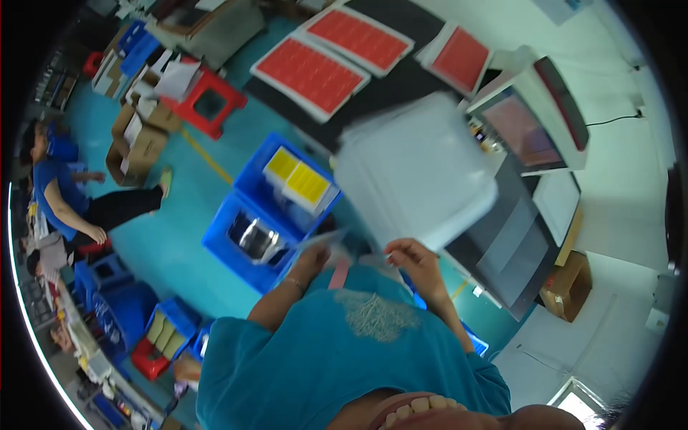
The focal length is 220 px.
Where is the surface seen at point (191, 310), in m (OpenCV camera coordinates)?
(-1.230, 0.736, 1.336)

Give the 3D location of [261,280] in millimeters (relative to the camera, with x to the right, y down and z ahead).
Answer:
(-493, 366, 1208)

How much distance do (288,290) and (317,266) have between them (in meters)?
0.157

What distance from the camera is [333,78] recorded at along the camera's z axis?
49.4 centimetres

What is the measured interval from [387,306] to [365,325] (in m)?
0.062

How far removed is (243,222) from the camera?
4.131ft

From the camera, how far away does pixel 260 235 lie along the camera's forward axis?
124.2cm

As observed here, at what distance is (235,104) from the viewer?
3.937ft

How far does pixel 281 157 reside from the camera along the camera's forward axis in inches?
45.35

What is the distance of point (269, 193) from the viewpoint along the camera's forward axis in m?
1.305

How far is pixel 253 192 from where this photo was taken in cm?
119.3

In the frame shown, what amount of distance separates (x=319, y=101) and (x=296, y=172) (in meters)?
0.634

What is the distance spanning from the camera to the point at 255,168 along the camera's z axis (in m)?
1.123

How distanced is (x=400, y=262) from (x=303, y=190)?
83.0cm

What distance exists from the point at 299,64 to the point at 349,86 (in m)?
0.156

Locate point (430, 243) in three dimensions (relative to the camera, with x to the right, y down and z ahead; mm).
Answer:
(198, 57, 482)

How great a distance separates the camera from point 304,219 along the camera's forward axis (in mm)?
1264
